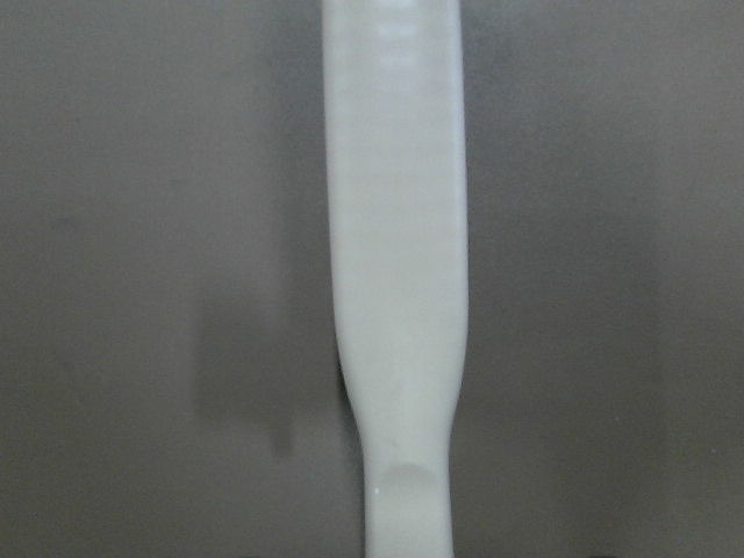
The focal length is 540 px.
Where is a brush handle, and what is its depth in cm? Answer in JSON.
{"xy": [396, 167], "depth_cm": 17.8}
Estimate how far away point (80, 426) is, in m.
0.213
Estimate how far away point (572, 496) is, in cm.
20.2
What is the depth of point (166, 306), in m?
0.210
